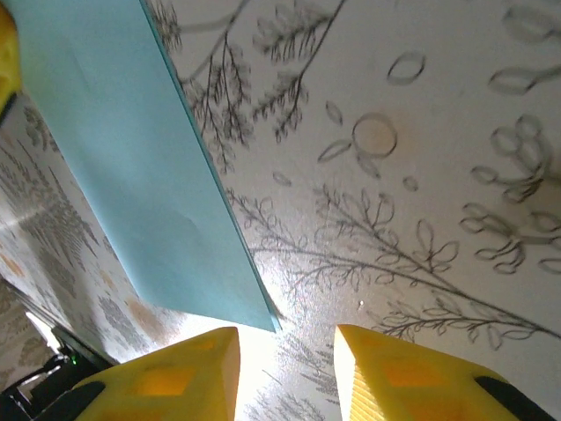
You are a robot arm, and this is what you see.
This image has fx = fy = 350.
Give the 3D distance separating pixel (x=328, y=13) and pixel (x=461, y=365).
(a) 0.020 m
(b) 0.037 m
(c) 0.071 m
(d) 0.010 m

c

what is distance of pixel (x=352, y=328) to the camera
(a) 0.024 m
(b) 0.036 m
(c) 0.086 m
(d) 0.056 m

c

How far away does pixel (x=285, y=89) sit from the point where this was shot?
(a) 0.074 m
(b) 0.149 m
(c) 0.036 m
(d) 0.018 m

a

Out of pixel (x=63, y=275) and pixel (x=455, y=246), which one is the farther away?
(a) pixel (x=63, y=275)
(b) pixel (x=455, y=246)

a

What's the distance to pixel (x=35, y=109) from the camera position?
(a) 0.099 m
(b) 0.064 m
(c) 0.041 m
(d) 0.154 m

d

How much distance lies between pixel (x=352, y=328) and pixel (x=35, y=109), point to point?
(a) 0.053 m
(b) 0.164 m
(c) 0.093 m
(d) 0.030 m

b

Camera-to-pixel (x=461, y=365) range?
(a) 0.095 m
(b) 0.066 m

b

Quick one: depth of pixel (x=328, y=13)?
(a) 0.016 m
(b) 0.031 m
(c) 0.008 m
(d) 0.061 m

d

